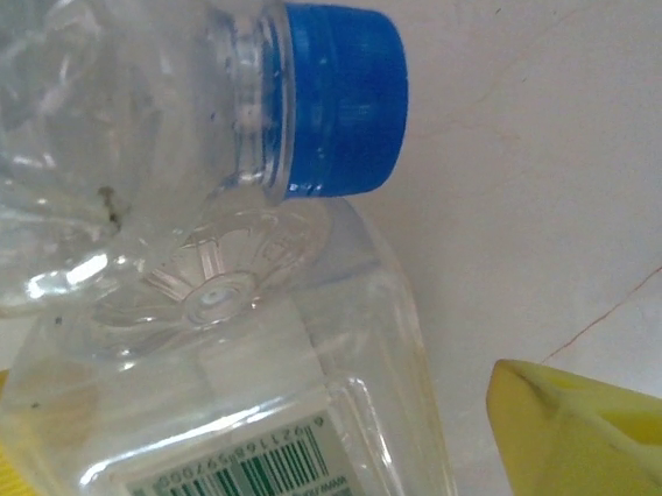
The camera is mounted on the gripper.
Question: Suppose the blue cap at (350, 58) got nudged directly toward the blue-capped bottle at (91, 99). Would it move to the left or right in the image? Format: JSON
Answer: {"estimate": "left"}

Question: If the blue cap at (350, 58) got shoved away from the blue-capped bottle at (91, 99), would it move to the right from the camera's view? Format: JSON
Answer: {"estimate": "yes"}

